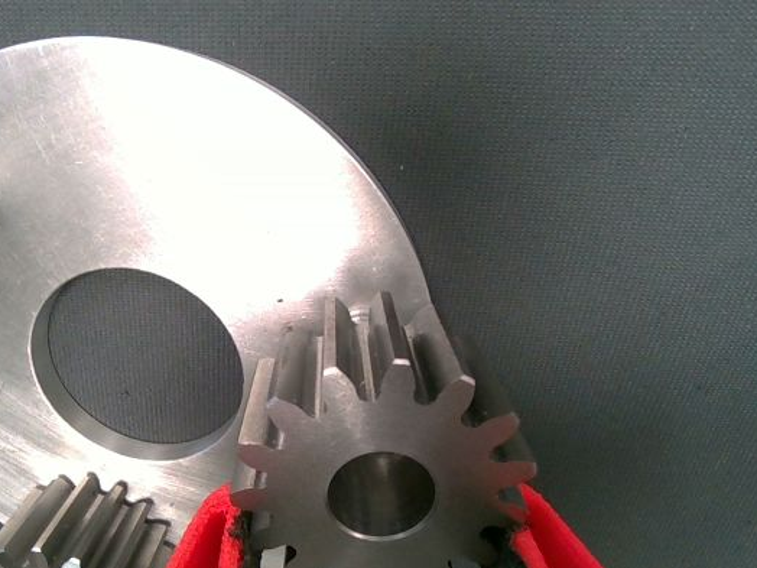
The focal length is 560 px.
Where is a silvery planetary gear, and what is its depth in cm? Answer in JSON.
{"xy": [369, 473], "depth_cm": 8.5}
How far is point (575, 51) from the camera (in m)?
0.10
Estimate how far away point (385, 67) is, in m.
0.10
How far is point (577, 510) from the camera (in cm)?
14.4
